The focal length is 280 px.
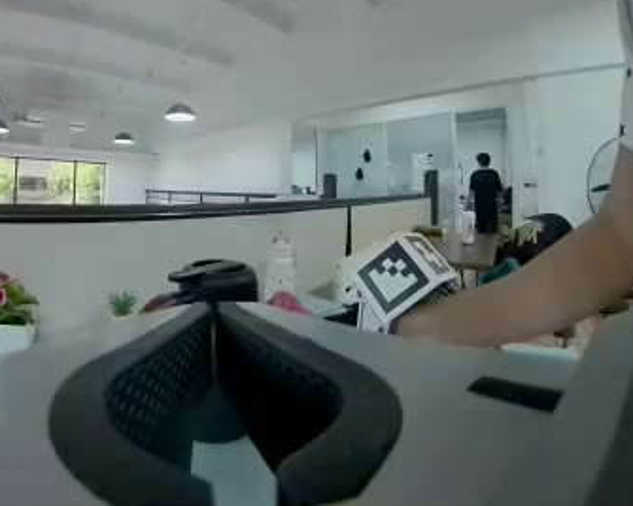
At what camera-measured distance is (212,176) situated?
495.5cm

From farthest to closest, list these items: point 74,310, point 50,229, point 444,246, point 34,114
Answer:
point 34,114, point 444,246, point 74,310, point 50,229

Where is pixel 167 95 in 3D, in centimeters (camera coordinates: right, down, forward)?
(-288.5, -314.1, 457.2)

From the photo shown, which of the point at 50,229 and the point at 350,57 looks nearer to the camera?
the point at 50,229

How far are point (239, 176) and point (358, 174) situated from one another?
7.407 feet

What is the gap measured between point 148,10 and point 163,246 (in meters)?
4.10

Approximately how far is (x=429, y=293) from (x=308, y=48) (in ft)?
14.82

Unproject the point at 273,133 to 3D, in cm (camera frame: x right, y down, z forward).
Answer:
(-64.7, -198.1, 448.8)

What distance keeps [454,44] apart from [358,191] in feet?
10.18

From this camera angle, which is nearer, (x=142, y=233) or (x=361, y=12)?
(x=142, y=233)

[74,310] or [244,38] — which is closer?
[74,310]

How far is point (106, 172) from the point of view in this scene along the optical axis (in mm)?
4263

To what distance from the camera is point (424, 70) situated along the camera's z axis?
3.06 meters

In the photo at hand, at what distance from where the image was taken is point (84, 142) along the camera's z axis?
156.85 inches

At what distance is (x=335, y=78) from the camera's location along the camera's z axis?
3599mm

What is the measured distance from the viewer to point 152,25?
2.79 metres

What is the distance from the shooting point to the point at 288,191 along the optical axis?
4588mm

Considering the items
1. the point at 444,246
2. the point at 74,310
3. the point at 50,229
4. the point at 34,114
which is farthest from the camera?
the point at 34,114

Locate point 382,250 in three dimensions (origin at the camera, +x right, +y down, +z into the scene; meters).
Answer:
(0.067, -0.002, 0.311)

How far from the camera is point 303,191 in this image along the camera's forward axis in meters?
5.28

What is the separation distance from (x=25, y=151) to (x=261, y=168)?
4567 mm

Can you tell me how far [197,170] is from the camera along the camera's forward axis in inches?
197.27

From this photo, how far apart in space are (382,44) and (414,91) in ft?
2.56
